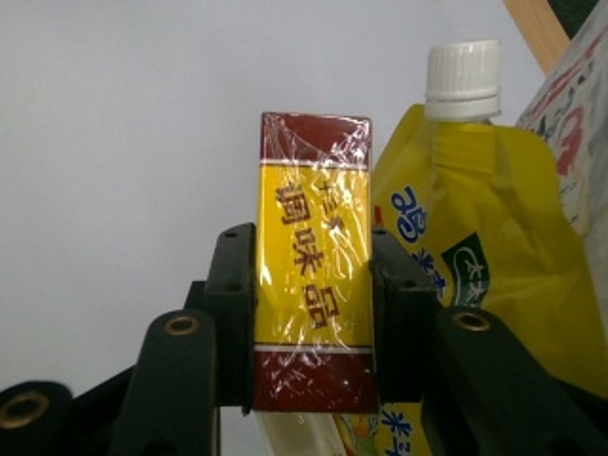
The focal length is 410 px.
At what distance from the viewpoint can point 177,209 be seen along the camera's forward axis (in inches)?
11.29

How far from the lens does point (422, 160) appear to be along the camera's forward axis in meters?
0.160

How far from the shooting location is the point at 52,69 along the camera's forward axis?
0.288 m

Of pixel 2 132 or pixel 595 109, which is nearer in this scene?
pixel 595 109

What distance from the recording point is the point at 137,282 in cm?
26.8

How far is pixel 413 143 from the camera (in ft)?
0.546

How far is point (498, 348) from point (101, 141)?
0.292 m

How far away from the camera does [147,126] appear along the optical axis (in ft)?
0.972

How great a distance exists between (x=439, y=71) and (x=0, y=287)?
10.90 inches

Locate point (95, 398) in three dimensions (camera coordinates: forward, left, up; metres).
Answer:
(0.061, 0.032, -0.027)

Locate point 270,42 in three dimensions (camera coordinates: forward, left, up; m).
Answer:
(0.339, 0.028, 0.153)

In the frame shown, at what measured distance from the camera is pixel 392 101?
0.354m

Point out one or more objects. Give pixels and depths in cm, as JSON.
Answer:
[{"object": "white screw cap", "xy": [464, 80], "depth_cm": 12.0}]

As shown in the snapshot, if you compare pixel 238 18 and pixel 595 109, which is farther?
pixel 238 18

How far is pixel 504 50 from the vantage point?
0.397 m

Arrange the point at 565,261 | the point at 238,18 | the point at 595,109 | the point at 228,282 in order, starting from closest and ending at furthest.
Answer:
the point at 228,282
the point at 565,261
the point at 595,109
the point at 238,18

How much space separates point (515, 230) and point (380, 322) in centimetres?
5.6

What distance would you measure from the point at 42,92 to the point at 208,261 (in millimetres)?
173
